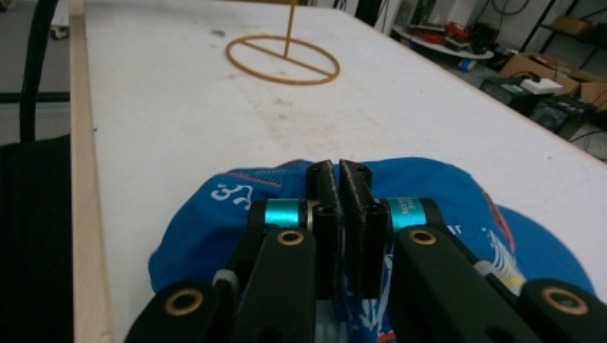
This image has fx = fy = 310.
Operator: From the camera, how far is point column 30, row 85? (in millimeters) Roughly is fine.
Robot: 428
Operator: At what distance from the camera does point column 122, row 182 appear? (in millimeters) Roughly is fine.
Robot: 213
Operator: Can you measure point column 245, row 83 to point column 460, row 75? (in millimeters) Roughly is fine.
Robot: 2757
Operator: Tell me how far into the scene point column 215, row 43 sits, measured from the camera. (in millimeters) Roughly is fine.
Robot: 430
Operator: Can you see whether point column 245, row 83 or point column 460, row 75 is farther from the camera?
Robot: point column 460, row 75
Operator: How far away from the viewer does point column 407, row 20 sit? (in millimeters) Roughly is fine.
Robot: 2797
